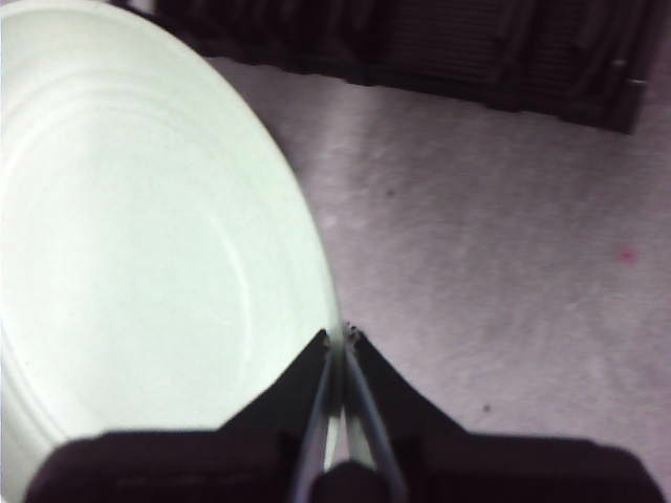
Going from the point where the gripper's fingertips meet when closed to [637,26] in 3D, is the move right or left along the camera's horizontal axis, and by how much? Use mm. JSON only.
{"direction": "right", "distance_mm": 142}

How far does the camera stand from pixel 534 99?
0.30m

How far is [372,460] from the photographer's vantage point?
0.09 metres

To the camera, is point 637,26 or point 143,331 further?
point 637,26

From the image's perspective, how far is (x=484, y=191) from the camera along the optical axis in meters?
0.33

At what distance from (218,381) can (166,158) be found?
3.22 inches

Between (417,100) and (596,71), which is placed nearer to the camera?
(596,71)

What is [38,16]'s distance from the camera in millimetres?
160

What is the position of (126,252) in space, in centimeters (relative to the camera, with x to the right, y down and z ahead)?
(-8.2, 0.1, 17.9)

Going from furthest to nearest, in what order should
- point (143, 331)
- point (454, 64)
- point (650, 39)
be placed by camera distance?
point (454, 64) → point (650, 39) → point (143, 331)

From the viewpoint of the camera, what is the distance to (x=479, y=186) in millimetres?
332

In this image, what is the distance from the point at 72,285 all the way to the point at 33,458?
0.249 feet

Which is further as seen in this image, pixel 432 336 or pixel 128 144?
pixel 432 336

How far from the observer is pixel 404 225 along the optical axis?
1.165 feet

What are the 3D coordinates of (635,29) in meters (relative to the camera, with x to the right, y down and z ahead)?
(0.141, -0.107, 0.229)

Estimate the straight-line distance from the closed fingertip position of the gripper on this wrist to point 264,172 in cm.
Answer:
5.9

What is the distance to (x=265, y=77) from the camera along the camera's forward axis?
41.9cm

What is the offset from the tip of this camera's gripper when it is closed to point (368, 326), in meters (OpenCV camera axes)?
(0.019, 0.033, 0.230)

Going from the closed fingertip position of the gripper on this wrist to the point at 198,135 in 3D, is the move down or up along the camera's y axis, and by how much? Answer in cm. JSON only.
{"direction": "up", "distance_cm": 6.4}

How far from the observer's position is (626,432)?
28.6 cm

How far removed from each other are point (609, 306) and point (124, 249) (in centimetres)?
27.5

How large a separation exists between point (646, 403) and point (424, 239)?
0.17m

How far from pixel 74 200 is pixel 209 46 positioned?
295 mm

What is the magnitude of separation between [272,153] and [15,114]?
0.11 meters

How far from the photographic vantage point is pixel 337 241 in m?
0.38

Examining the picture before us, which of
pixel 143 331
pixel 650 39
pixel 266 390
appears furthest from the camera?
pixel 650 39

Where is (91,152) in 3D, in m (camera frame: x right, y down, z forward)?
(-0.094, -0.037, 0.178)
